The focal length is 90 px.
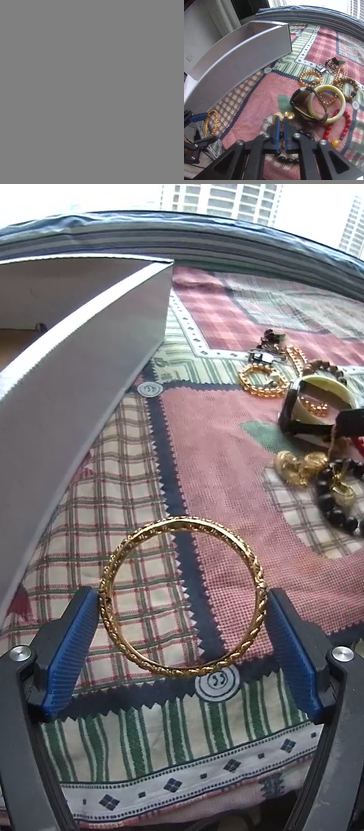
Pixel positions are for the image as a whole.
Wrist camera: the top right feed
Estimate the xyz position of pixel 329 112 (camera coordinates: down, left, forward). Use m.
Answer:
(0.043, -0.110, 0.139)

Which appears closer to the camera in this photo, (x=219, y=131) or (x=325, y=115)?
(x=325, y=115)

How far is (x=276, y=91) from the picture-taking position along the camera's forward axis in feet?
0.64

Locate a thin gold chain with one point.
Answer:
[280,127]

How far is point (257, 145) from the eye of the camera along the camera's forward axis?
0.06 metres

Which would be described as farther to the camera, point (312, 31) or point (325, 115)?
point (312, 31)

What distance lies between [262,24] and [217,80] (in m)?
0.25

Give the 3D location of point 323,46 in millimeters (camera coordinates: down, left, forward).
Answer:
(-165, -178, 244)

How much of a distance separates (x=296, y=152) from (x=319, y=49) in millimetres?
295

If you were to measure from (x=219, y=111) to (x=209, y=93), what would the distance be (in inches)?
2.31

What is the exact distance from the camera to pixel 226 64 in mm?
173

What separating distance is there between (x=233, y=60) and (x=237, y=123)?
14.8 cm

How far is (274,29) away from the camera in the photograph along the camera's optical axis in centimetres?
17.0

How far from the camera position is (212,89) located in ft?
0.62

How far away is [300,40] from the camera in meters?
0.29

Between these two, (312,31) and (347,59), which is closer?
(347,59)

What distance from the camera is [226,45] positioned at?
367 mm

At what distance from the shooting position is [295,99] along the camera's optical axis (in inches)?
5.71
